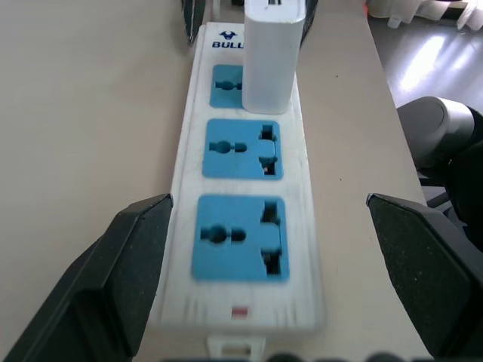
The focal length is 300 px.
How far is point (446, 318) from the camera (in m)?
0.064
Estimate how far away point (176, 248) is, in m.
0.104
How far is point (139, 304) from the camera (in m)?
0.074
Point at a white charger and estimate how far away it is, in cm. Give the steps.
Location: (273, 53)
Edges: (244, 55), (297, 57)
Apparent span = sqrt((297 - 244)^2 + (57 - 55)^2) = 53 px
Physical span: about 2.1 cm
Depth = focal length * physical span / apparent span = 300 * 2.1 / 53 = 11.9 cm
